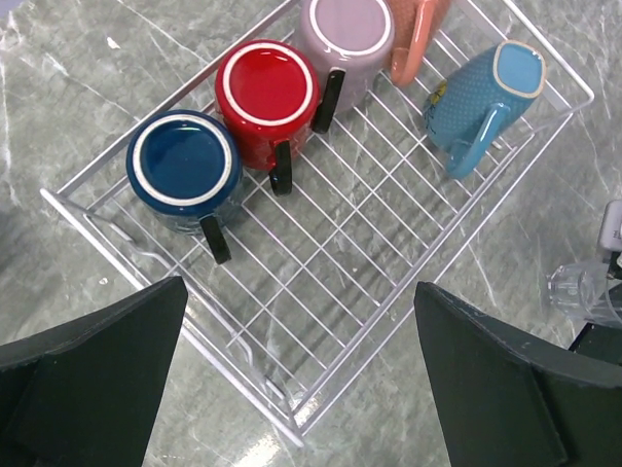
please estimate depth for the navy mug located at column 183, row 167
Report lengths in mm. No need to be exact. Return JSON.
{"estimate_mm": 299}
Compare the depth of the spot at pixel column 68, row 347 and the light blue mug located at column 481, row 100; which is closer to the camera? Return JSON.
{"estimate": "spot at pixel column 68, row 347"}
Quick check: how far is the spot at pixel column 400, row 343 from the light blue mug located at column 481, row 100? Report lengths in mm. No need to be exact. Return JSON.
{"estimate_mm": 258}
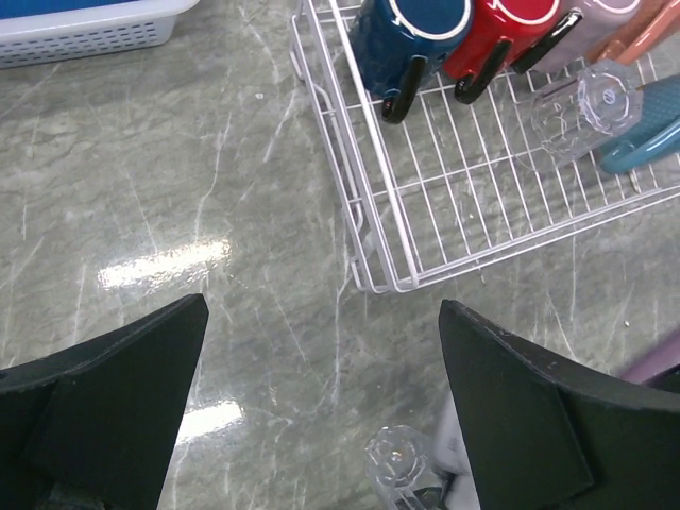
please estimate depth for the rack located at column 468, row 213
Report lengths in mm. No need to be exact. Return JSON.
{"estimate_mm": 460}
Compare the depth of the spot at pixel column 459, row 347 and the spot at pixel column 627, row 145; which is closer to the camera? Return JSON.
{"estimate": "spot at pixel column 459, row 347"}
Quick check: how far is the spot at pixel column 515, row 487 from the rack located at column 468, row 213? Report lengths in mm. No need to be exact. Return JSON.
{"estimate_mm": 401}
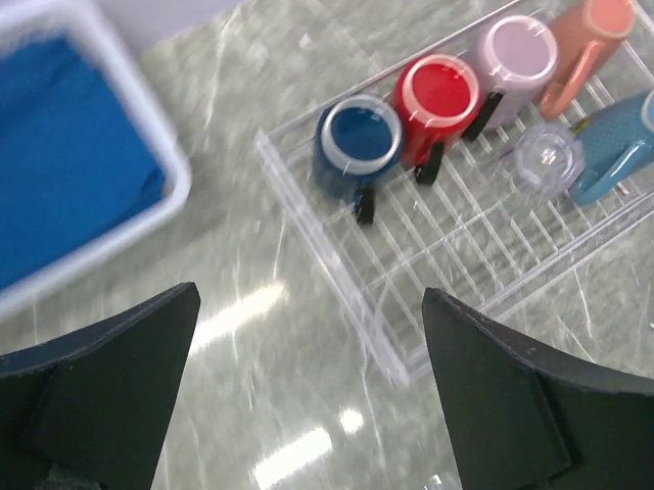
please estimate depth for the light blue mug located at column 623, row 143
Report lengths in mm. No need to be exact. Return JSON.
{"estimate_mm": 387}
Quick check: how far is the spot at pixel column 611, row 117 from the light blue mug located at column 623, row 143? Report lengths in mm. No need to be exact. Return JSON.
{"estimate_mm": 30}
